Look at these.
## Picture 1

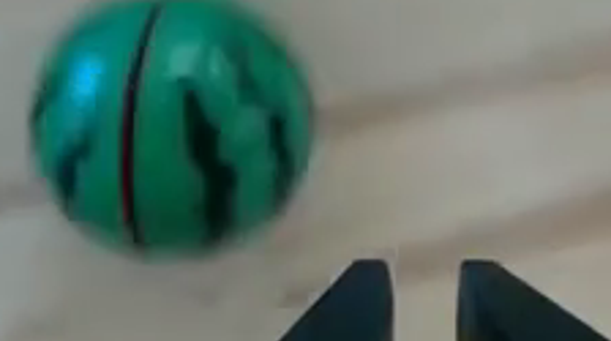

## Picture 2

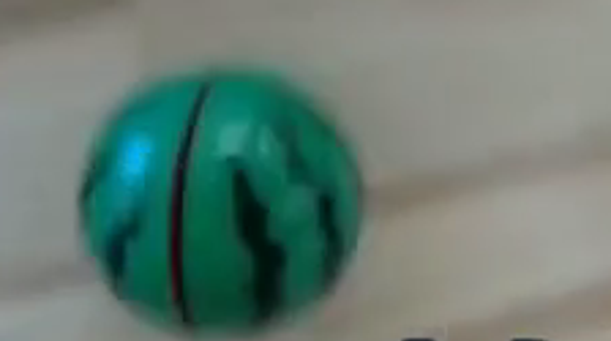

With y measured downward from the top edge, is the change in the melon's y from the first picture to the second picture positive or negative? positive
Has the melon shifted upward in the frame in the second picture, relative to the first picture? no
